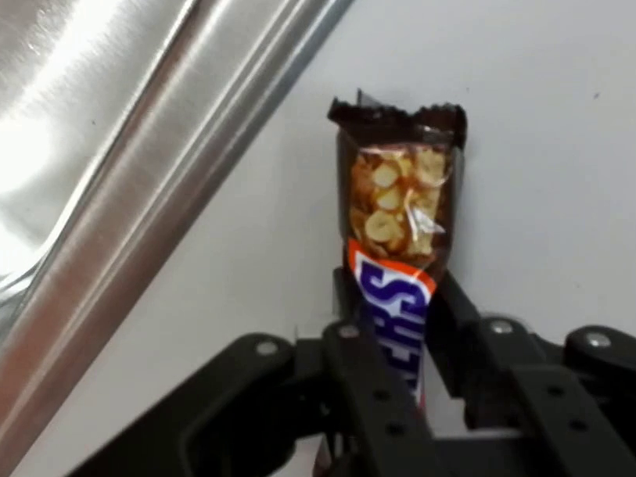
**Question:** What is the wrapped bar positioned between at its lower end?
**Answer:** The black gripper's fingers

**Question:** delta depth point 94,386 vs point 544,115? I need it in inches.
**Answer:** 2.7

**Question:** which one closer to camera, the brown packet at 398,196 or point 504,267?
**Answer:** brown packet at 398,196

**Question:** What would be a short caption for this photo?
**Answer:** Robot gripper reaching for a Snickers bar

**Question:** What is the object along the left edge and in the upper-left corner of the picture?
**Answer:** A shiny metal object with a raised rim

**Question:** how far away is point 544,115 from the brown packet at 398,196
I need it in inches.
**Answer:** 1.9

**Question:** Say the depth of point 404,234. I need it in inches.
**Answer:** 5.8

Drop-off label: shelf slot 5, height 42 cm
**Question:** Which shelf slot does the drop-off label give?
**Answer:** The drop-off label gives shelf slot 5.

